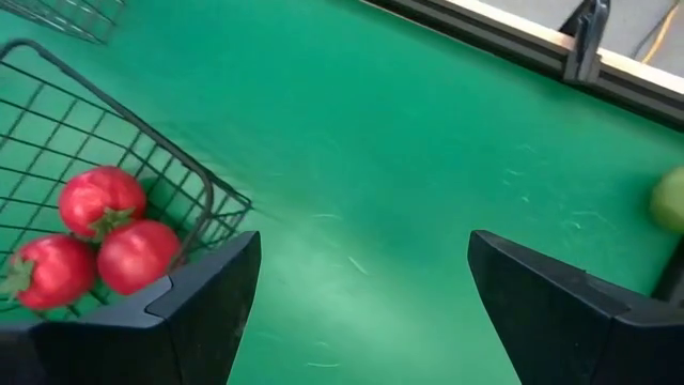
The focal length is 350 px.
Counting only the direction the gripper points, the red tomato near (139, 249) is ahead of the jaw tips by seventeen centimetres.
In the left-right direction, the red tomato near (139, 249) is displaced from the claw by nineteen centimetres left.
